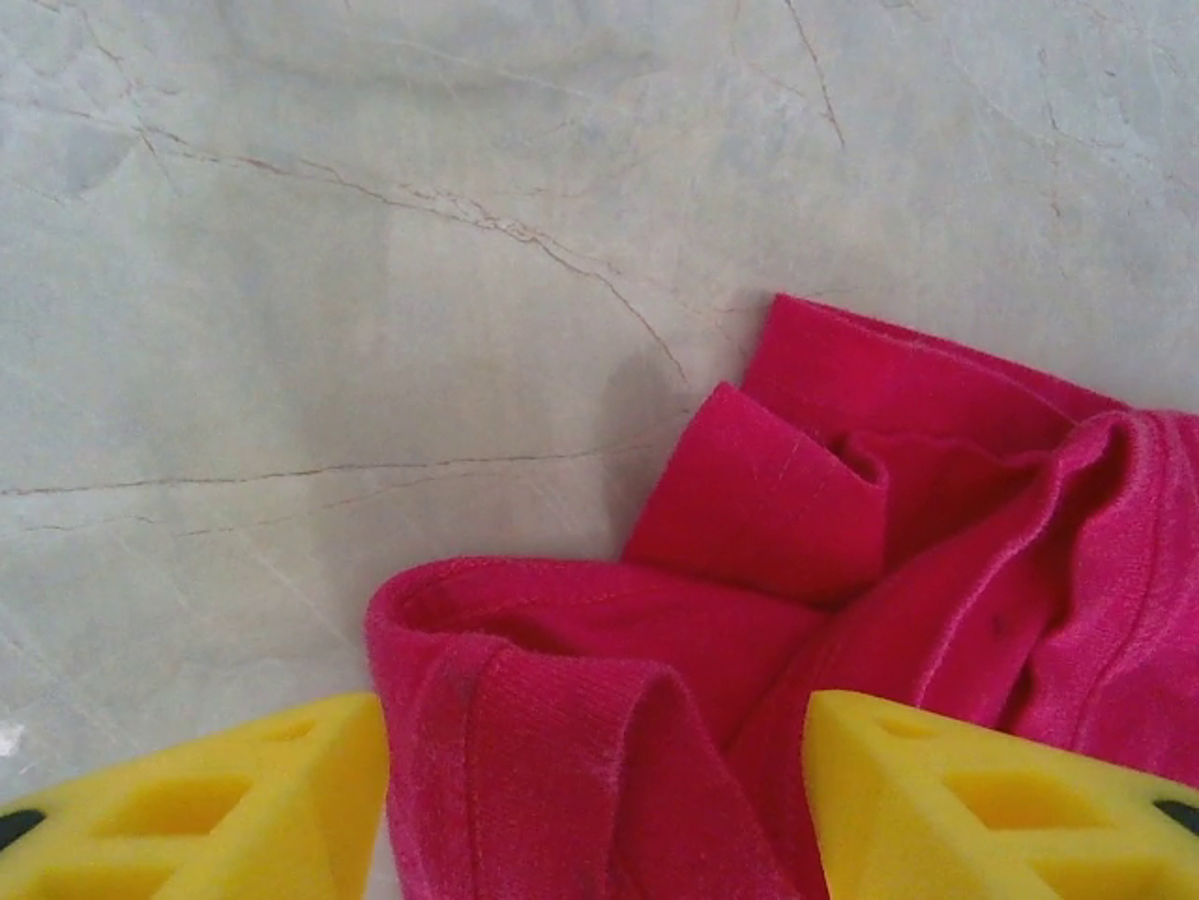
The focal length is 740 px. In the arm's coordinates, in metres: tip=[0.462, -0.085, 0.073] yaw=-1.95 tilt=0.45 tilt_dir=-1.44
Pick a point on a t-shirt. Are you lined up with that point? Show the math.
T-shirt: at (564, 713)
Going straight down, the gripper lands at: (595, 731)
Error right in the picture ≈ -0.006 m
Error up in the picture ≈ 0.008 m
Picture right, in the arm's axes = (cos(yaw), sin(yaw)) = (cos(-1.95), sin(-1.95)) = (-0.370, -0.929)
Picture up, in the arm's axes = (-sin(yaw), cos(yaw)) = (0.929, -0.370)
Move = error right × picture right + error up × picture up = -0.006 × (-0.370, -0.929) + 0.008 × (0.929, -0.370) = (0.010, 0.003) m
Goal = tip + move = (0.462, -0.085) + (0.010, 0.003) = (0.472, -0.082) m
Distance to move = √(0.010² + 0.003²) = 0.010 m
Lined up (within 0.02 m)? 0.010 < 0.02, so yes
